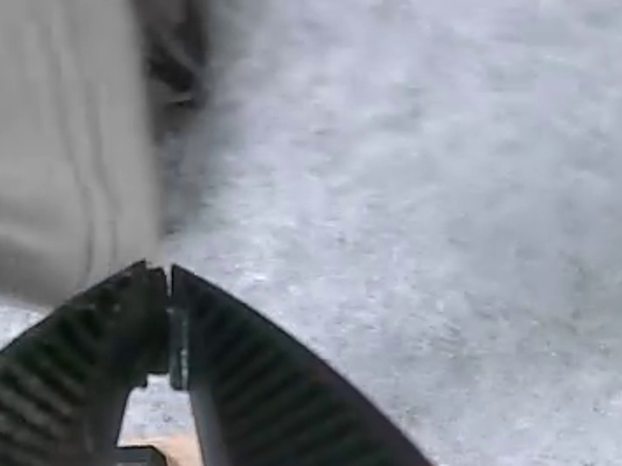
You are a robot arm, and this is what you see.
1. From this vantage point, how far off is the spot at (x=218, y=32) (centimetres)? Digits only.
17.0
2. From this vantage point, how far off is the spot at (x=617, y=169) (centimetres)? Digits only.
19.8
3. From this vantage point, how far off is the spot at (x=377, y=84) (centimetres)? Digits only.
18.1
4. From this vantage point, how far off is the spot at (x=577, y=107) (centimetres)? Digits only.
18.7
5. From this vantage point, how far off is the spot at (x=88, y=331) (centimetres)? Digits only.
11.2
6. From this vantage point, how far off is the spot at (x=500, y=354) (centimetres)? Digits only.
23.7
